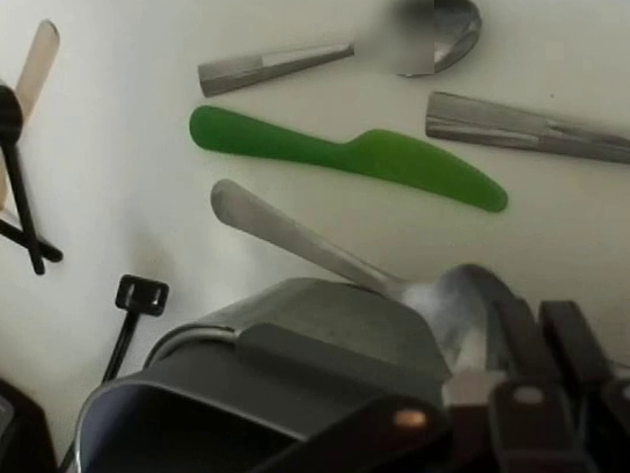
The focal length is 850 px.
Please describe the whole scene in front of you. I'm looking at a pale surface with several pieces of cutlery spread across it, including a green knife and metal utensils. Some black items and a pale, wooden-looking stick lie on the left. Dark and grey gripper parts fill much of the bottom of the view.
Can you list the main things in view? Green knife, metal spoons, another metal utensil's handle, black utensils, pale wooden-looking stick, gripper
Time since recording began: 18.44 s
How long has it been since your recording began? It has been 18.44 seconds since the recording began.
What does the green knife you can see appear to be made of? Green plastic
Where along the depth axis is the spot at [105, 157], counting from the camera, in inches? About 19.4in.
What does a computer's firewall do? It monitors network traffic and blocks connections that aren't allowed by its rules.
